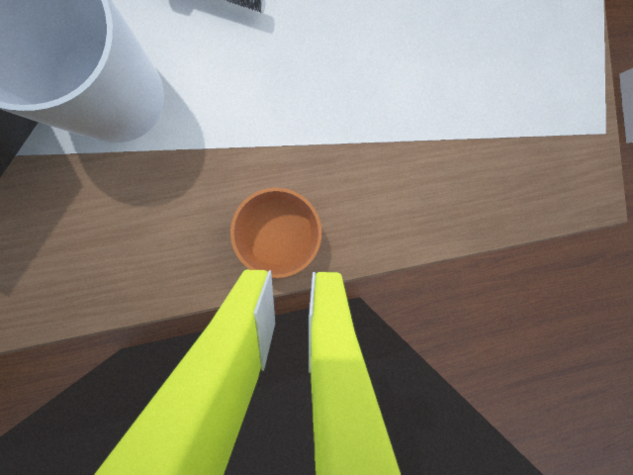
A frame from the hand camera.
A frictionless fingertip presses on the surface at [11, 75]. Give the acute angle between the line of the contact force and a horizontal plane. around 6 deg
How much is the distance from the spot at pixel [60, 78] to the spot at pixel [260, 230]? around 13.7 cm
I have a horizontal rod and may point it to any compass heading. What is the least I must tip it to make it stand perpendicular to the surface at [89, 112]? around 4 deg
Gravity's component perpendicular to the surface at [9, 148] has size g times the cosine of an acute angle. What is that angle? around 90 deg
